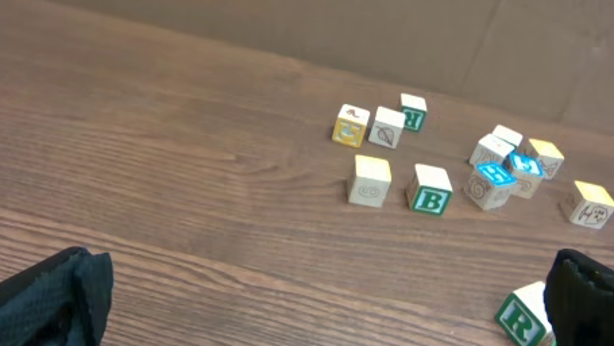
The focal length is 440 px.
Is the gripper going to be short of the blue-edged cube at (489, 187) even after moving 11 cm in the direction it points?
Yes
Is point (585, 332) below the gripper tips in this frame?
Yes
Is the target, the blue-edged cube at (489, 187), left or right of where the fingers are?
Right
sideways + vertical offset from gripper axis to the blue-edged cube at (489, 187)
Right by 16.4 cm / down by 16.3 cm
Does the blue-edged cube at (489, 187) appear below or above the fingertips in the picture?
Above
